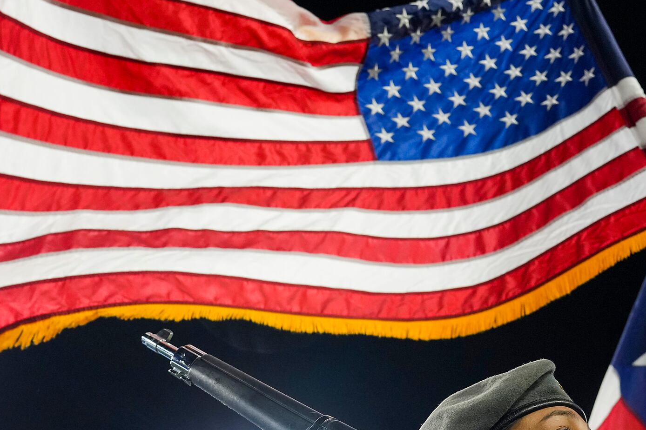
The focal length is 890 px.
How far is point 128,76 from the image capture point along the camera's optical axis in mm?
3974

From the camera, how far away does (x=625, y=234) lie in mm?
3857

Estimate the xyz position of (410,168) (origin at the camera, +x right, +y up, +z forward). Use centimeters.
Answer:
(42, 22, 427)

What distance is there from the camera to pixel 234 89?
413 cm

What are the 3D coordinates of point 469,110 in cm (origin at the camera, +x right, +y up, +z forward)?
(73, 52, 445)

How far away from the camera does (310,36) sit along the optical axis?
14.3 feet

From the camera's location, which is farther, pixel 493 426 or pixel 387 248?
pixel 387 248

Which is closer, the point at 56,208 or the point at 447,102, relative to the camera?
the point at 56,208

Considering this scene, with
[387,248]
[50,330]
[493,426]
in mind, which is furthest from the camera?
[387,248]

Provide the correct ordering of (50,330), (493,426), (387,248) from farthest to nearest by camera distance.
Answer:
1. (387,248)
2. (50,330)
3. (493,426)

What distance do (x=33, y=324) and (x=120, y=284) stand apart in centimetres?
38

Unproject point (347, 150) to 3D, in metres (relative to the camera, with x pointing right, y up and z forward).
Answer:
(0.12, 0.31, 4.25)

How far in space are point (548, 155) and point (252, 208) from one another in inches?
56.4

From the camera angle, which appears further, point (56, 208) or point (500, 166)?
point (500, 166)

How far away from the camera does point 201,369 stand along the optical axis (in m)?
2.23

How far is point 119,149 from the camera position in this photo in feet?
12.6

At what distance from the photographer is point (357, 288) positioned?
13.1 feet

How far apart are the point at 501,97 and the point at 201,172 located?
1581mm

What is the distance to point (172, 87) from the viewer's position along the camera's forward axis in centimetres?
404

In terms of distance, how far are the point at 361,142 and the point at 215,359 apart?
224cm

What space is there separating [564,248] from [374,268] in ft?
2.85

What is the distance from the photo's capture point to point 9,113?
3649 mm

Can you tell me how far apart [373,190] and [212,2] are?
3.76 ft
